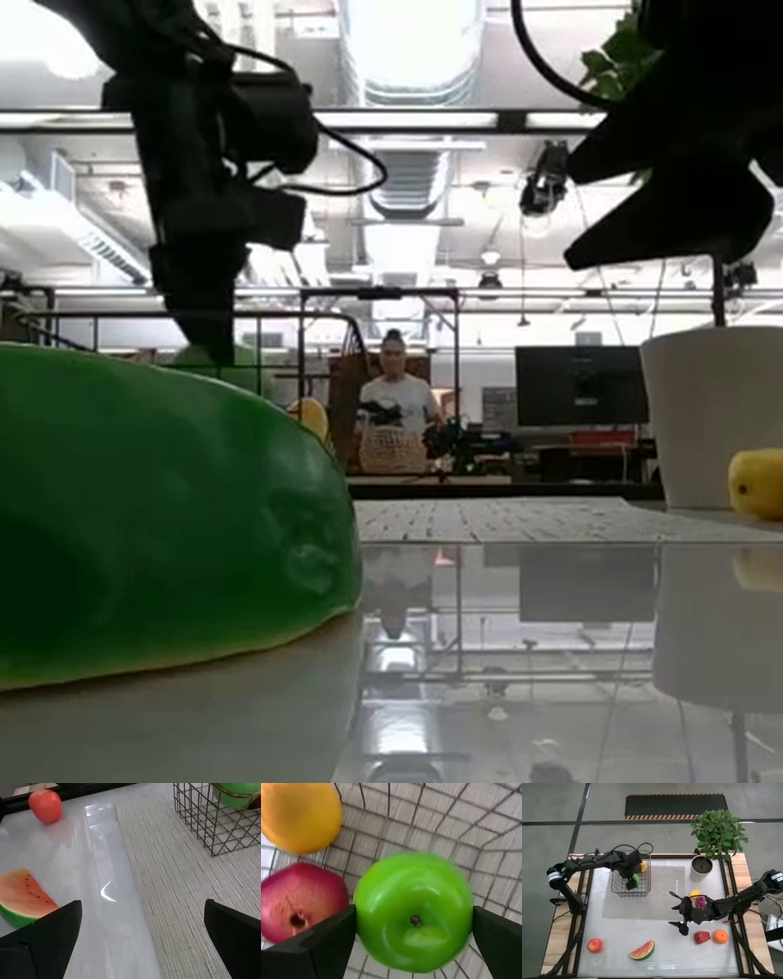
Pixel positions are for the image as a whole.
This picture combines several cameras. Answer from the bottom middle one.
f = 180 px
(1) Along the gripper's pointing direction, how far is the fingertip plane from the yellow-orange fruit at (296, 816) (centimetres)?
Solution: Close to 4.5 cm.
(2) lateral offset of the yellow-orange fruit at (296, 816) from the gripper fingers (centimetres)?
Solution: About 8.8 cm to the left.
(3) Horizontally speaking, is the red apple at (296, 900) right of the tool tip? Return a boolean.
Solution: False
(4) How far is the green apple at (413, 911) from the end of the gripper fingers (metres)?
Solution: Something like 0.015 m.
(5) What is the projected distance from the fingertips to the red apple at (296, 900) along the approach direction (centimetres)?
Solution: Around 2.3 cm to go.
